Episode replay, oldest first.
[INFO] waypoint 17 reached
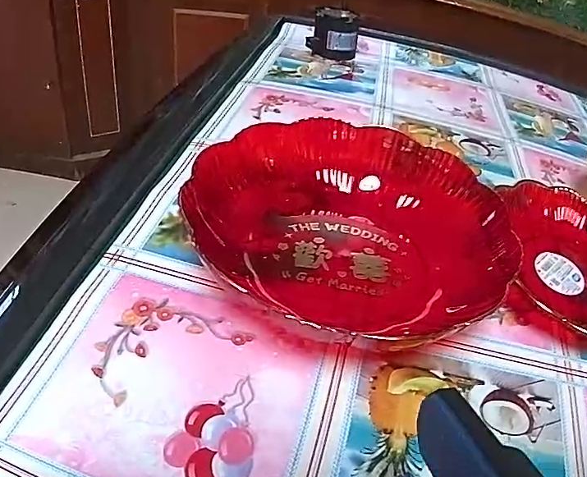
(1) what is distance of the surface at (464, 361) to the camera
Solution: It's roughly 0.272 meters from the lens.
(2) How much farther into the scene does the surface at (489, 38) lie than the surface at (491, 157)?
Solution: Something like 0.795 meters.
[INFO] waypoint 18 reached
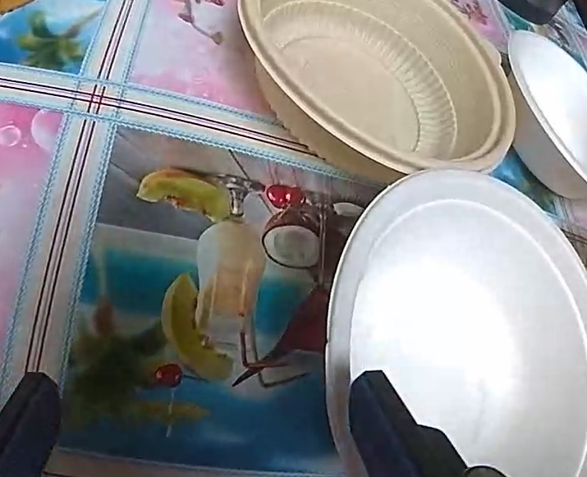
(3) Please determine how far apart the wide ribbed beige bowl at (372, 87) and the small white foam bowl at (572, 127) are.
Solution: They're about 0.181 meters apart.
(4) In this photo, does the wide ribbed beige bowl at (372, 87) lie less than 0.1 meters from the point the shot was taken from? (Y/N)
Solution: N
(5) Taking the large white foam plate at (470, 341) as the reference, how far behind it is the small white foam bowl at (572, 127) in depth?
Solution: Depth difference is 0.126 meters.
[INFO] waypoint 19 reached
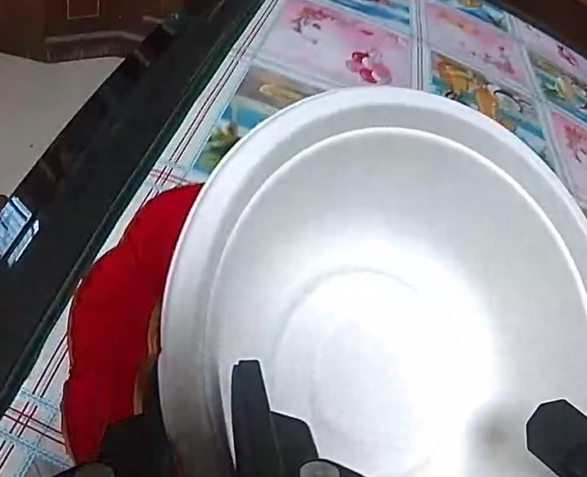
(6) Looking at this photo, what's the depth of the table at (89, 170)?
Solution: 0.257 meters, roughly.
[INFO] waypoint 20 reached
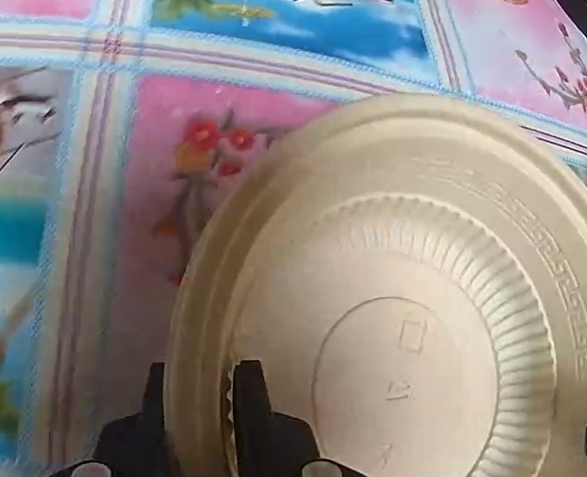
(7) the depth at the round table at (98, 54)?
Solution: Around 0.161 meters.
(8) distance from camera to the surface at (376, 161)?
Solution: About 0.132 meters from the camera.
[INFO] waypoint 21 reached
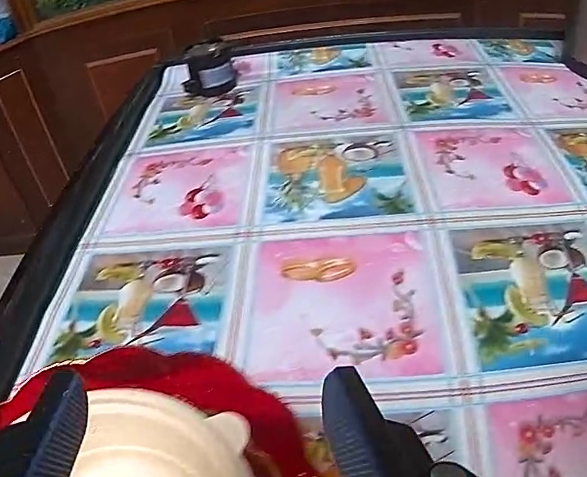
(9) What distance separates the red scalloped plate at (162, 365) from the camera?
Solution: 0.263 meters from the camera.
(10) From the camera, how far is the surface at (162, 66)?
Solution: The surface at (162, 66) sits about 0.724 meters away.
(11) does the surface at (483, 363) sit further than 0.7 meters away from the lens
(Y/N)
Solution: N
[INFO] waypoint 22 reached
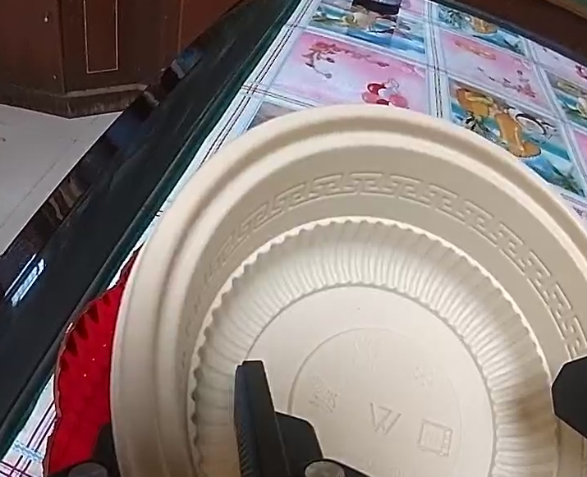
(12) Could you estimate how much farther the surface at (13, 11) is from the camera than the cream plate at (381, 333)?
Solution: The surface at (13, 11) is farther by 1.116 meters.
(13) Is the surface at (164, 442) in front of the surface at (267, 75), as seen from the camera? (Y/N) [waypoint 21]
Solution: Y
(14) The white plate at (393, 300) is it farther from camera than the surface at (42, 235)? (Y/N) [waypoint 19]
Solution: N
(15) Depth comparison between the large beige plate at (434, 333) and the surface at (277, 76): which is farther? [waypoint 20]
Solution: The surface at (277, 76) lies farther out.
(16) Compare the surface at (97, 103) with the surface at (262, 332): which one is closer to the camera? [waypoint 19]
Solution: Pretty sure it's the surface at (262, 332).
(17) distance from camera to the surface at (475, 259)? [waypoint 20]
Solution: Roughly 0.157 meters.
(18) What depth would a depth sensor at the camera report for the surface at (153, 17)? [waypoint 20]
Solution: It's roughly 0.174 meters from the lens.
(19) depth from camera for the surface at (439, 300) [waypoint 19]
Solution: I'd say 0.173 meters.
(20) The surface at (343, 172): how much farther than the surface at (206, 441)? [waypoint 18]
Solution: Looks like 0.072 meters.
